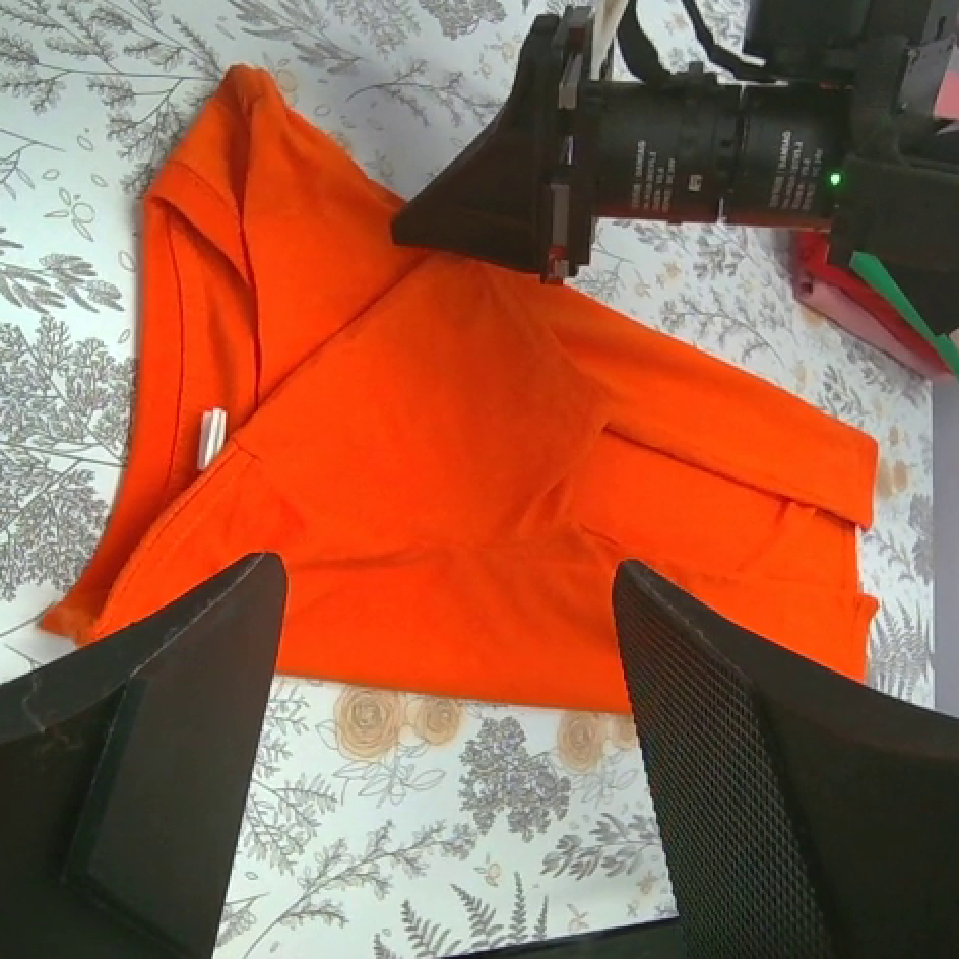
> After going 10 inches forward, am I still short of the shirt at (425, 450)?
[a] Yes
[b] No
[b] No
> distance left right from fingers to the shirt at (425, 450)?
Left 0.5 inches
